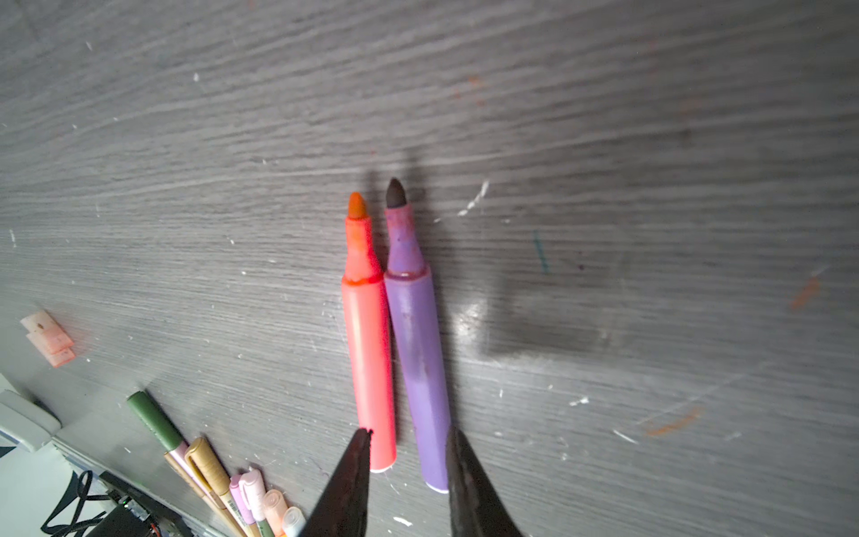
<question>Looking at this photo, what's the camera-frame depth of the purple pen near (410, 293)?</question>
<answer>3.6 in.</answer>
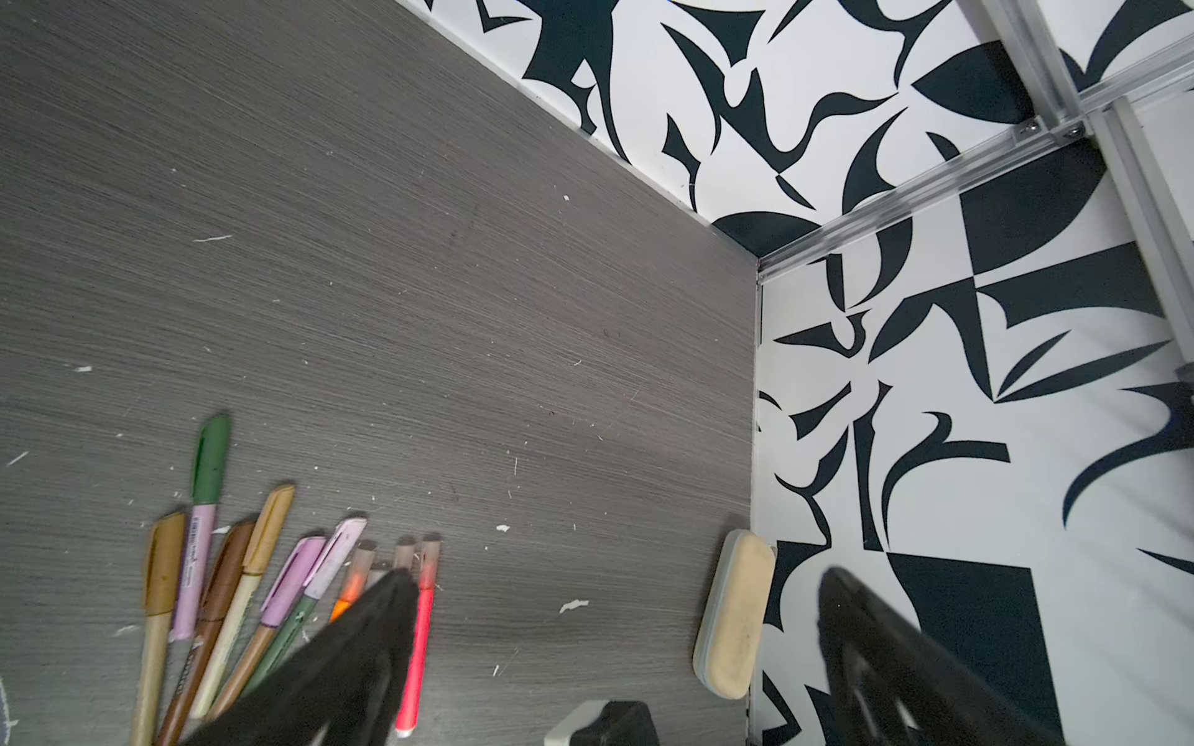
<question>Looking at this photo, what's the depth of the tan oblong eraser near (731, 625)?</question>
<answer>19.7 in.</answer>
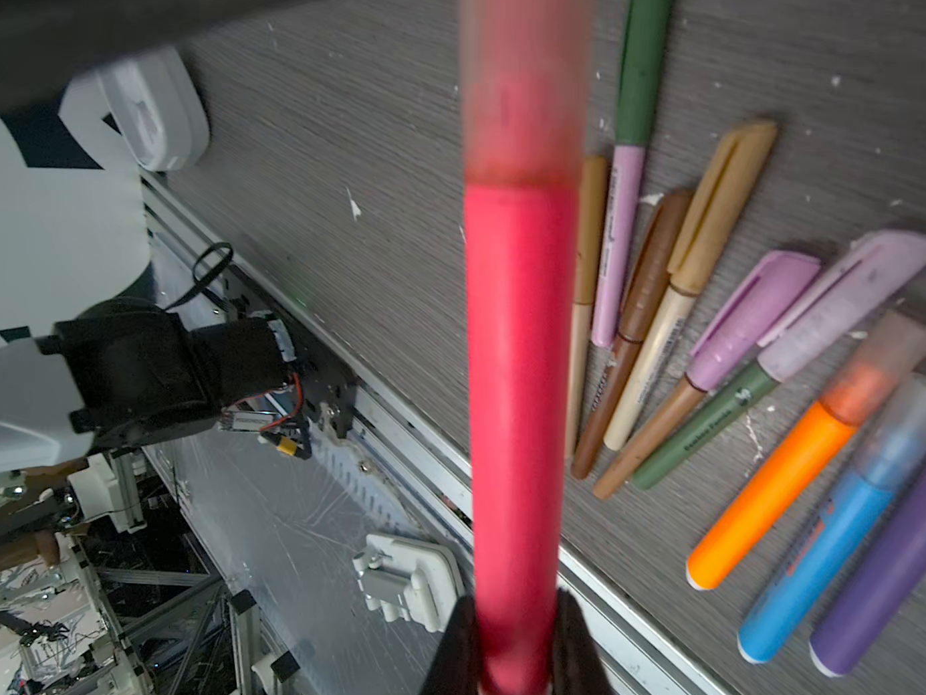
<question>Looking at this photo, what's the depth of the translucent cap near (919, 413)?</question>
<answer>5.5 in.</answer>
